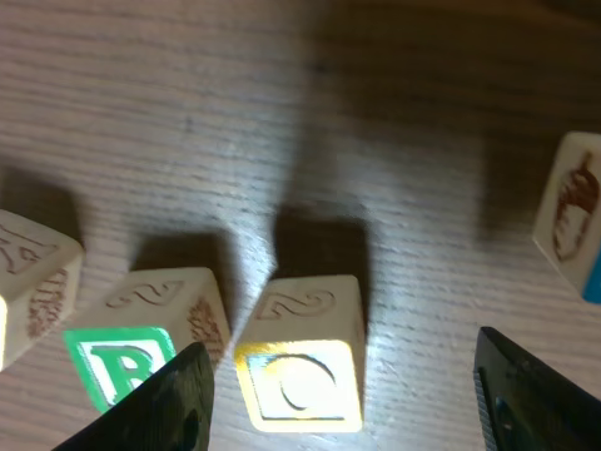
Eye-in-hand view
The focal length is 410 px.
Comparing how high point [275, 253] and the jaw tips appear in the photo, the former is higher.
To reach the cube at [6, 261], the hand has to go left.
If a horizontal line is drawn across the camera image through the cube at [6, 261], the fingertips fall below it.
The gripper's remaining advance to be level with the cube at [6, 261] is 2.2 centimetres.
